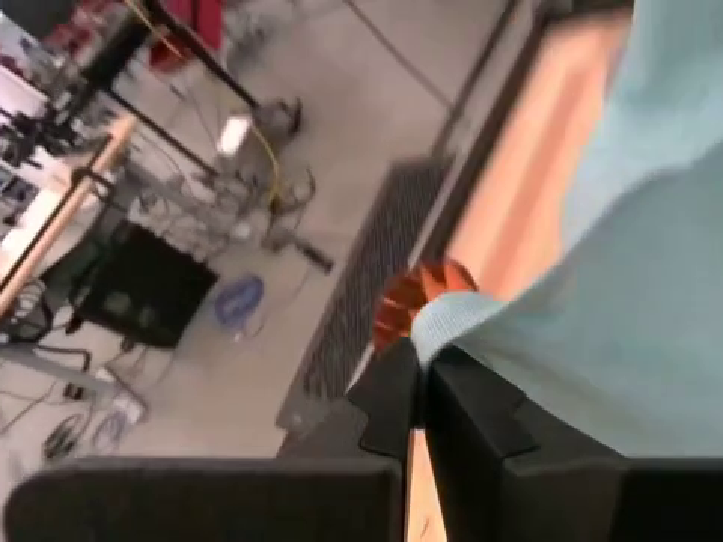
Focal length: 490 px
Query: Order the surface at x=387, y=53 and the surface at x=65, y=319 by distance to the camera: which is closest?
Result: The surface at x=65, y=319
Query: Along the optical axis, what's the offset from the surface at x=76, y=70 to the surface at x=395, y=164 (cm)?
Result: Approx. -128 cm
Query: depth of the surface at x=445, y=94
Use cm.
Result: Approx. 220 cm
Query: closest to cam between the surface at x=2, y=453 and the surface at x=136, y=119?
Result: The surface at x=136, y=119
